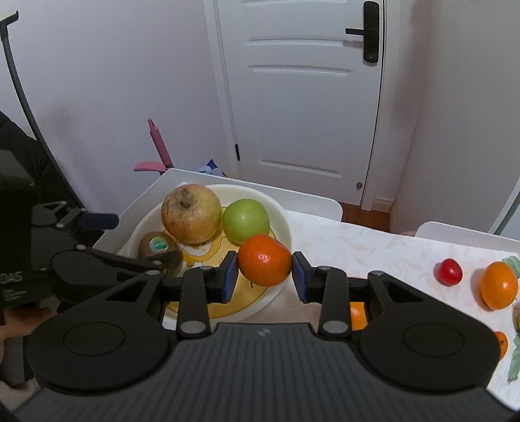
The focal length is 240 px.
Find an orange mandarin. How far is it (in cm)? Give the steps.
Location: (265, 260)
Edge pixels: (241, 244), (286, 278)
Apparent size = sqrt((286 - 241)**2 + (278 - 244)**2) = 56 px
Actual size ~ 3.2 cm
Depth = focal length * actual size / apparent size = 240 * 3.2 / 56 = 13.7 cm
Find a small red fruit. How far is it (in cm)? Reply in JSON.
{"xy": [449, 272], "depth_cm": 20.6}
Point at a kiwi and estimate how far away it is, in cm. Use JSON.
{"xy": [156, 244], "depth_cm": 24.6}
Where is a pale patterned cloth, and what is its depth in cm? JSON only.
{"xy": [374, 247], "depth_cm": 26.8}
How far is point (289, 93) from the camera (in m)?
1.06
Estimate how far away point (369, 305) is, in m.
0.08
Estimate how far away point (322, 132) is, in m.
1.13
